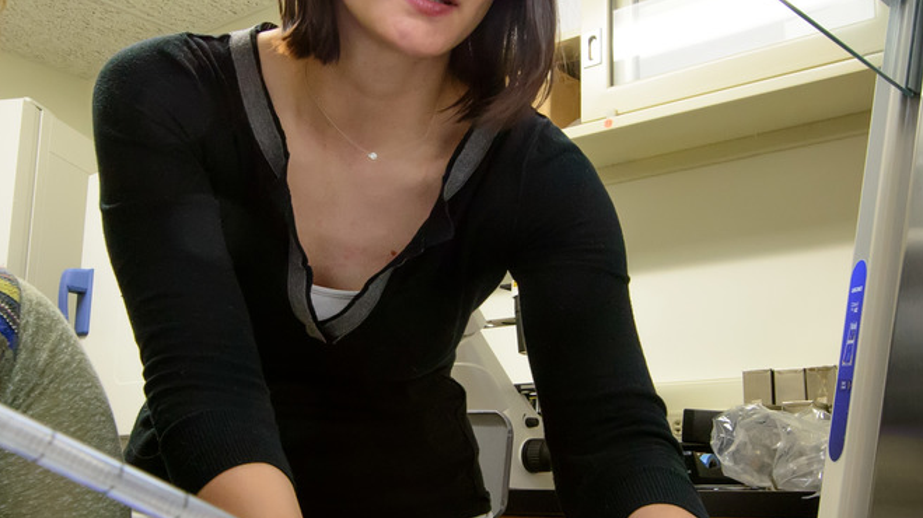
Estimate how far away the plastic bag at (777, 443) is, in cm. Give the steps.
Edges: (711, 443), (827, 443)
Physical size ≈ 22.5 cm
Apparent size = 827 - 711 = 116 px
Focal length ≈ 1110 px
Distance from the camera = focal length · physical size / apparent size = 1110 · 22.5 / 116 = 215.3 cm
